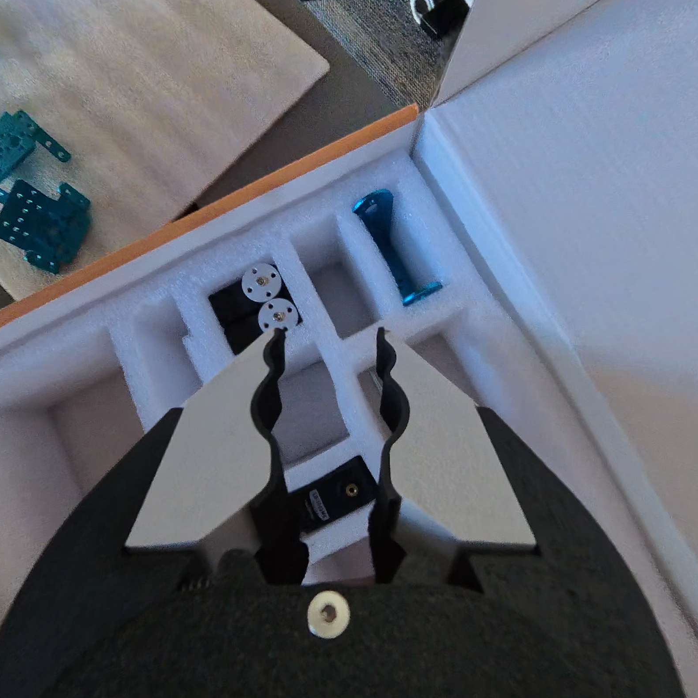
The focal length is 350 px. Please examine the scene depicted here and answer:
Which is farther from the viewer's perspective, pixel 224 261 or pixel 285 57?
pixel 285 57

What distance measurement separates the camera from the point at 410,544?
69 millimetres

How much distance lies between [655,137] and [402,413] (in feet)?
0.521

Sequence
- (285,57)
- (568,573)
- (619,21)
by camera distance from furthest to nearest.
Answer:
(285,57) > (619,21) > (568,573)

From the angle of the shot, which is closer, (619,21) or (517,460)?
(517,460)

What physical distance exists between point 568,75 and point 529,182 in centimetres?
4.5

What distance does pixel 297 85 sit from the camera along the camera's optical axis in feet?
0.886

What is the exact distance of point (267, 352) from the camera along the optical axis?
0.117 metres

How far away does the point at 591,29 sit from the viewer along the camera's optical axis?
0.159 meters

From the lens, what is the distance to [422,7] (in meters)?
1.192

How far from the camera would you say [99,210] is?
0.258 m

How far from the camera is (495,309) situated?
172 millimetres

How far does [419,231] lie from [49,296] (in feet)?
0.583

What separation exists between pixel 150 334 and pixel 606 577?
0.196m

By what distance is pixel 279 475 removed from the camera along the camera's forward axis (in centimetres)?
7.3

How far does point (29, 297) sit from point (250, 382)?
136mm

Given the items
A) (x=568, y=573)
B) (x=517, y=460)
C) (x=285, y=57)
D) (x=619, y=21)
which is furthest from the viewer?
(x=285, y=57)

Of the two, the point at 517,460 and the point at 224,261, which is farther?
the point at 224,261

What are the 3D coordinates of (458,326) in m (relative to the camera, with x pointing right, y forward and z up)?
(0.056, 0.186, 0.011)

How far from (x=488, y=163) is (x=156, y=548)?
7.20 inches

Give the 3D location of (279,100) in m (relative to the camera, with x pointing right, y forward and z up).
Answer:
(-0.051, 0.268, 0.179)

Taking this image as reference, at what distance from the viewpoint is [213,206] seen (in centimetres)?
16.6

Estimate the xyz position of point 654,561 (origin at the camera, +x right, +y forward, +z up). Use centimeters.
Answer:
(13.1, 15.2, -9.2)
